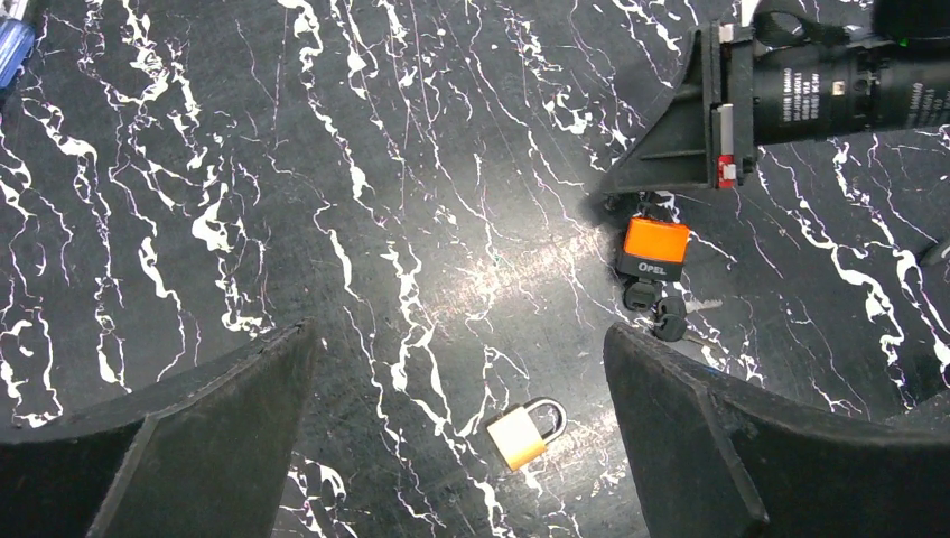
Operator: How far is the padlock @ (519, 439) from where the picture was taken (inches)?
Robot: 13.8
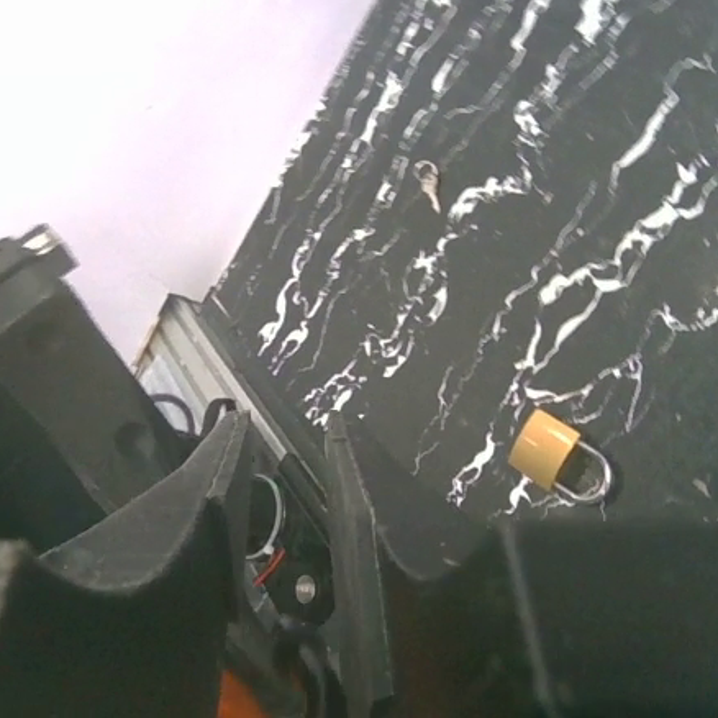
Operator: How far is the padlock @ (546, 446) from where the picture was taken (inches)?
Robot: 15.4
